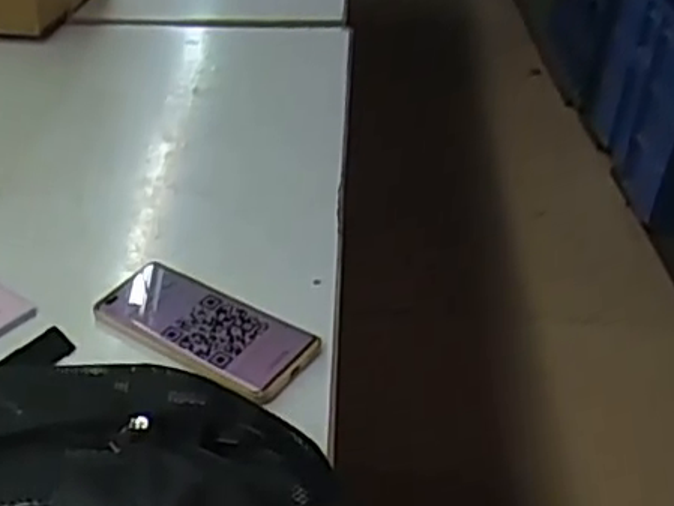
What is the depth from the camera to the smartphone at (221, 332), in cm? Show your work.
Edge pixels: (117, 286), (297, 376)
Physical size across the line of sight ≈ 15.2 cm
Size in pixels = sqrt((297 - 117)^2 + (376 - 286)^2) = 201 px
Focal length ≈ 880 px
Distance from the camera = focal length * physical size / size in pixels = 880 * 15.2 / 201 = 66.5 cm
